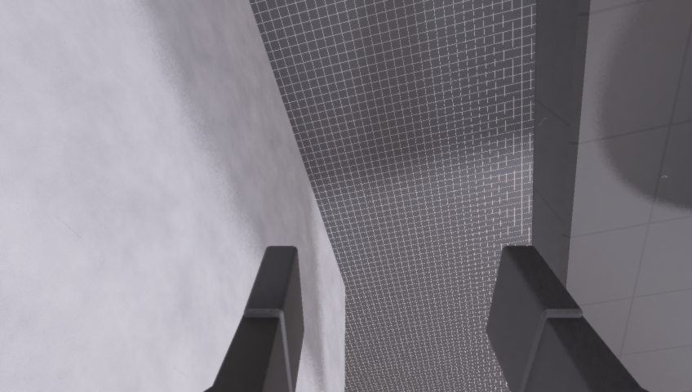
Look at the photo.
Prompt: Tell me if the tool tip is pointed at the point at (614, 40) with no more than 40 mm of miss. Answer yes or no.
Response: no

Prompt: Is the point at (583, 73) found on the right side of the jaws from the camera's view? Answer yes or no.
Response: yes

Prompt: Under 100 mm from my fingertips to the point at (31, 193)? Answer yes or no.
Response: no

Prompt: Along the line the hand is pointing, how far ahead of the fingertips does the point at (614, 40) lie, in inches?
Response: 1.6 in ahead.

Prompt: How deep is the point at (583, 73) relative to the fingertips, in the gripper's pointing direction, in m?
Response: The point at (583, 73): 0.041 m.

